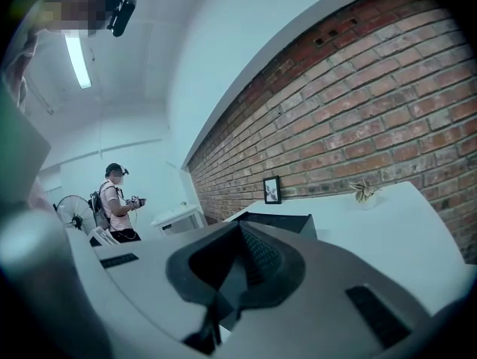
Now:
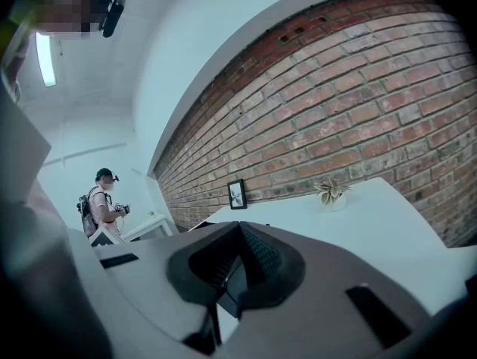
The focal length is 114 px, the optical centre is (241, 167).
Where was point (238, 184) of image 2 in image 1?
[273, 180]
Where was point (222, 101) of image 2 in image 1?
[261, 101]
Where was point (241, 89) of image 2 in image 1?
[279, 91]
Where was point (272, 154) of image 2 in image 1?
[309, 153]
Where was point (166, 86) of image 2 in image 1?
[204, 86]
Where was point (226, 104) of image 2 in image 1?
[264, 104]
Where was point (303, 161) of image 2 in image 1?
[339, 161]
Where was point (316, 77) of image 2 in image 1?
[352, 80]
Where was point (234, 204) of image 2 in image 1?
[268, 199]
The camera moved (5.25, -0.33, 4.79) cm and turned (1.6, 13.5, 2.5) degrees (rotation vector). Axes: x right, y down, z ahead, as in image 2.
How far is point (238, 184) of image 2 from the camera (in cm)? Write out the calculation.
Same point in image 1: (273, 180)
Lens distortion: small
Corrected for the turn = (273, 180) rotated by (-1.6, -13.5, -2.5) degrees = (246, 182)
Shift in x = 246 - 238 = 8 px, too small to triangulate
Estimated depth ≈ 59.1 cm
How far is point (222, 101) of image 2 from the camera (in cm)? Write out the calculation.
Same point in image 1: (261, 101)
Lens distortion: too large to triangulate
Estimated depth ≈ 54.9 cm
